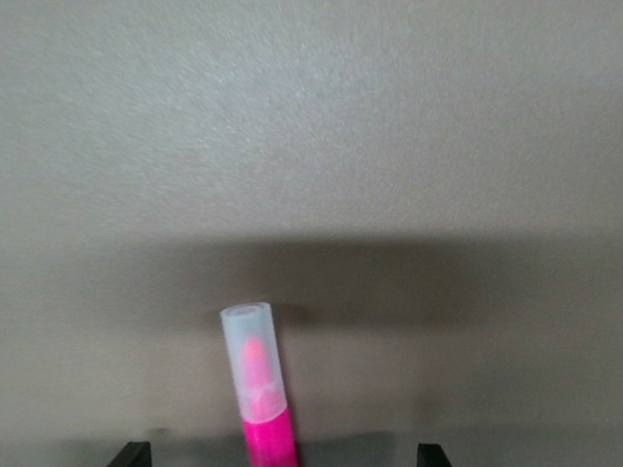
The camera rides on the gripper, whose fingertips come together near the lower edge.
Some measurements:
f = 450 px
**The pink marker at (246,322) is on the left or the right of the end effector?**
left

**Teleop question: on the wrist feed, do I drive up or down to aim at the pink marker at (246,322)?**
up

